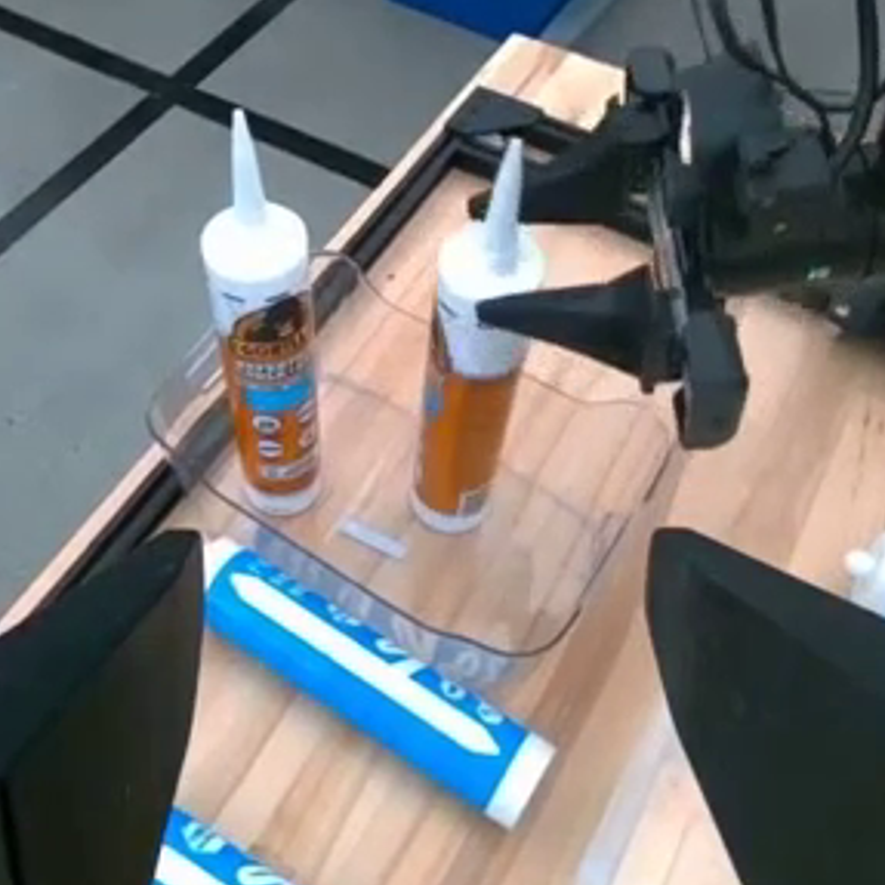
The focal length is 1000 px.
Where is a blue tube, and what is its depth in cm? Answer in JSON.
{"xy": [439, 726], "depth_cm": 50.5}
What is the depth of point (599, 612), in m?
0.589
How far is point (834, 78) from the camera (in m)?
2.286
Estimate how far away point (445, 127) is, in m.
0.815
